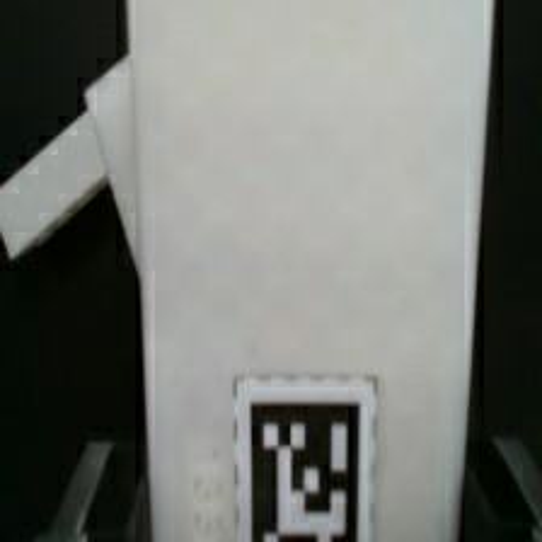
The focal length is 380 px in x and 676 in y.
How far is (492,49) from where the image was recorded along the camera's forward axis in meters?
0.234

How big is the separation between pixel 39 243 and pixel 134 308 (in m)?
0.059

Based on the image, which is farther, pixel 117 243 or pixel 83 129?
pixel 117 243

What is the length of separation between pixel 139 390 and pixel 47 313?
0.061 meters

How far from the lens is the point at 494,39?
23.3 centimetres

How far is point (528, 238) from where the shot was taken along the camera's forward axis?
0.806ft

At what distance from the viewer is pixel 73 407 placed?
0.243 m

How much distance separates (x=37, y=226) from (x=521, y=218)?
284 mm

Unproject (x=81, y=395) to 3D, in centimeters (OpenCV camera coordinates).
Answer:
(-12.2, 4.6, 24.2)

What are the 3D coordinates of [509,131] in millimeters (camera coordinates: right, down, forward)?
(146, -47, 238)

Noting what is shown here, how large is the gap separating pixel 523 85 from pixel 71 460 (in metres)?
0.313

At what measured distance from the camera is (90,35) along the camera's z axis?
0.221 meters

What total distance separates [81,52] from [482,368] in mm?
273

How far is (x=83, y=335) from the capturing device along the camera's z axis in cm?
23.8

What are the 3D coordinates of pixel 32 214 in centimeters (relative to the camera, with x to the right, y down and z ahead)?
(-12.6, -1.5, 20.0)

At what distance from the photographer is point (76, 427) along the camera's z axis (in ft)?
0.800

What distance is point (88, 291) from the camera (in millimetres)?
236

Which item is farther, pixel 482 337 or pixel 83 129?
pixel 482 337

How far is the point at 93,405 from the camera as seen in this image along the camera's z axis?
0.243 m
